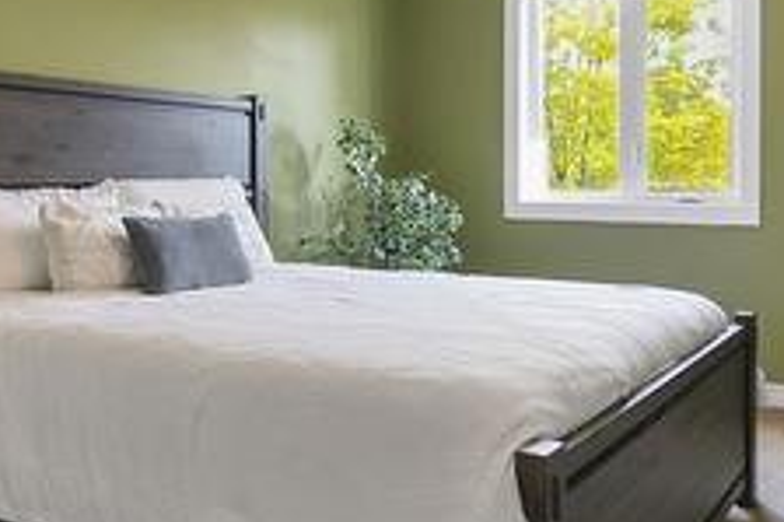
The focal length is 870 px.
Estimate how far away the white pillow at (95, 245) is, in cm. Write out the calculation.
Edge pixels: (44, 245), (130, 245)
Actual size ≈ 27.4 cm
Size in the image = 130 - 44 = 86 px
Depth = focal length · actual size / size in the image = 870 · 27.4 / 86 = 277.2 cm
